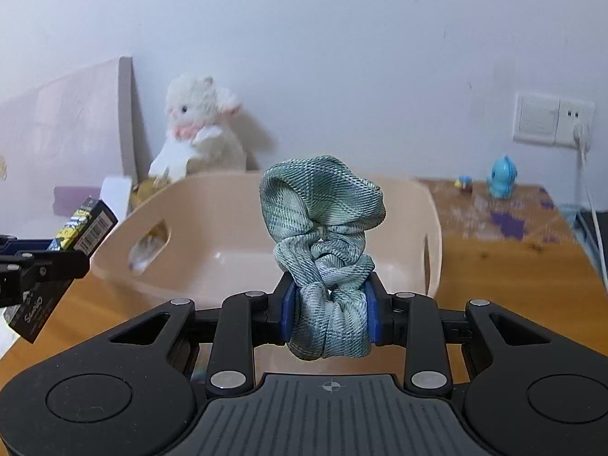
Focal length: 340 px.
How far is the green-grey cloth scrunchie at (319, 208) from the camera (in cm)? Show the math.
Physical size ≈ 7.7 cm
Opposite edges: (316, 157), (342, 355)
Size in the image = √((342 - 316)² + (355 - 157)²) = 200 px
Depth = focal length × physical size / size in the image = 340 × 7.7 / 200 = 13.1 cm
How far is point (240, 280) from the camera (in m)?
0.40
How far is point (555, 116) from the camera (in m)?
0.51
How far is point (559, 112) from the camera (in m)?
0.50
